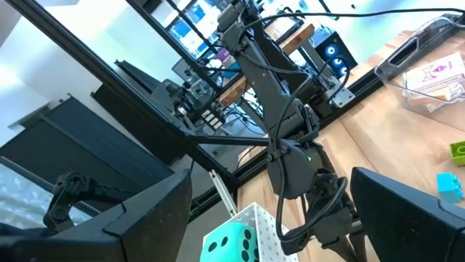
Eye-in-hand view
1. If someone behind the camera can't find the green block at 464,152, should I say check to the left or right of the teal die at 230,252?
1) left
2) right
2
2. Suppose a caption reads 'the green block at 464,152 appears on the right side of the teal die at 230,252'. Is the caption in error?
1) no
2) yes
1
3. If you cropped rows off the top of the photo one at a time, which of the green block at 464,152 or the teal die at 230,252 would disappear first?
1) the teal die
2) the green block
2
